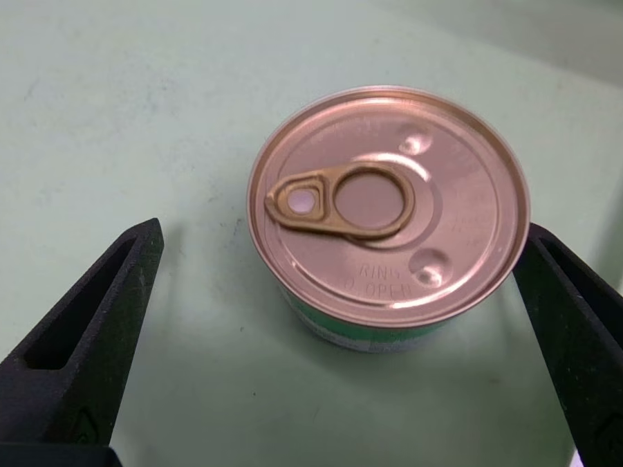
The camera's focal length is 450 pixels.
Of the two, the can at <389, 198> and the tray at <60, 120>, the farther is the tray.
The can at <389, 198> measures 2.6 in across.
